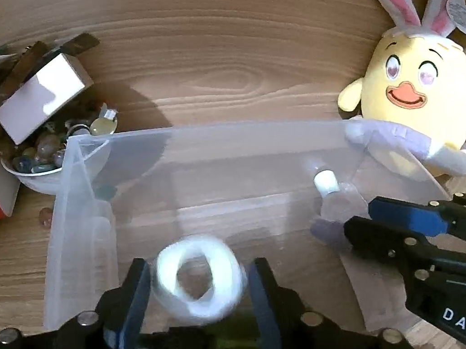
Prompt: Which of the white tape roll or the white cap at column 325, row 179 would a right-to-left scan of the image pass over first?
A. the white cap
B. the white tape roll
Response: A

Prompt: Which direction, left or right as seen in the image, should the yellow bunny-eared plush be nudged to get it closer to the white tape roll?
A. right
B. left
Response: B

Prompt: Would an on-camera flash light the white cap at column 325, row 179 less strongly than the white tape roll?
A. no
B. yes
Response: B

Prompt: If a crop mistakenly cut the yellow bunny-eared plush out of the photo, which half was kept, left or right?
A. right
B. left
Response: B

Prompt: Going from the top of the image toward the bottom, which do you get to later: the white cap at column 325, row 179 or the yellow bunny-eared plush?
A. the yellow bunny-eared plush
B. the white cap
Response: B

